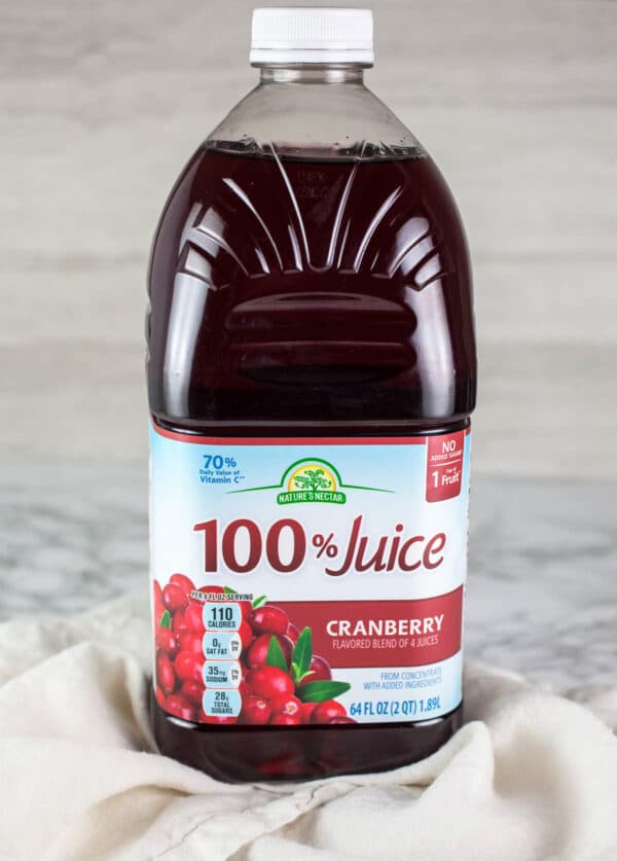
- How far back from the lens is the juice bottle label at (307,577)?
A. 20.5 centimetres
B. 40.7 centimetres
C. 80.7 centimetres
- C.
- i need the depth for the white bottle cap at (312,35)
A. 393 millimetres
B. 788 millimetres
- B.
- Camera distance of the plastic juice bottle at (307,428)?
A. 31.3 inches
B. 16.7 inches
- A.
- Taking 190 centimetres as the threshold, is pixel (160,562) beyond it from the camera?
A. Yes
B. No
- B.
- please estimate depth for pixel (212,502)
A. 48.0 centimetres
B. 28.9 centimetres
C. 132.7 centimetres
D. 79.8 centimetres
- D.
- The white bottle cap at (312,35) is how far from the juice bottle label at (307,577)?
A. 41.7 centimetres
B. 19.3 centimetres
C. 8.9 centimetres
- B.
